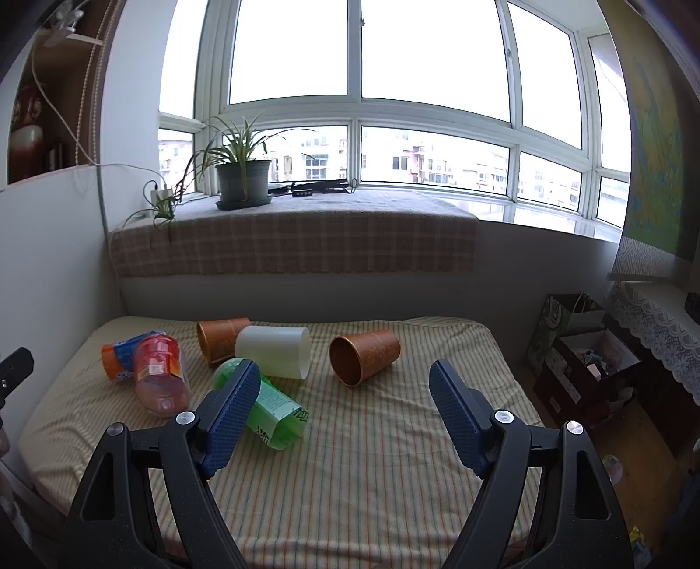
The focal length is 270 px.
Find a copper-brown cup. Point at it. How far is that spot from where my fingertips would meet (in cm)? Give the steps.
Where the fingertips would meet: pixel (347, 365), depth ~ 12.9 cm
Copper-brown cup: pixel (364, 357), depth ~ 33.3 cm
Forward = object depth - fingertip depth = 33.3 - 12.9 = 20.4 cm
Right of the fingertips ~ 2.4 cm
Down from the fingertips ~ 4.6 cm
Distance = sqrt(forward**2 + right**2 + down**2) = sqrt(20.4**2 + 2.4**2 + 4.6**2) = 21.0 cm
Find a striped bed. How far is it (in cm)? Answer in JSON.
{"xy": [385, 477], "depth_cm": 23.2}
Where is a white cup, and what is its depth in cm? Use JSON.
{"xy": [274, 352], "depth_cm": 33.9}
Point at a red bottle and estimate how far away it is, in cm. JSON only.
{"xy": [160, 377], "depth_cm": 25.5}
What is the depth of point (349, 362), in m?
0.382
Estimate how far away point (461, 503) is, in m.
0.189
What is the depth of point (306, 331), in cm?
37.8
